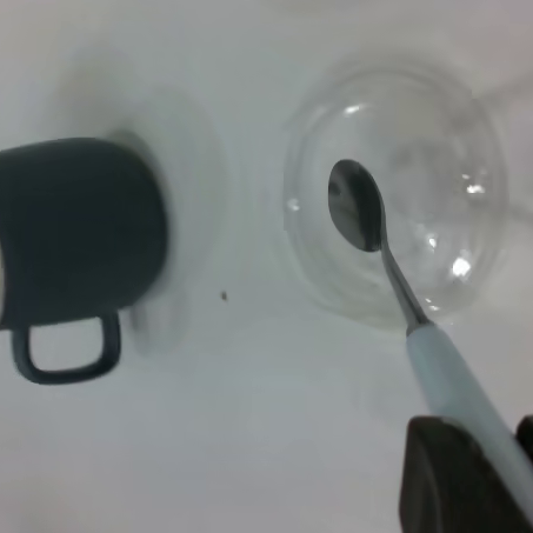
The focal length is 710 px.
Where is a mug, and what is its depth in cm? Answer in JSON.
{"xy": [55, 224], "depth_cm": 31.6}
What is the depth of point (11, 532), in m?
0.667
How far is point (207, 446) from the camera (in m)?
0.366
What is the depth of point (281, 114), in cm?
27.9
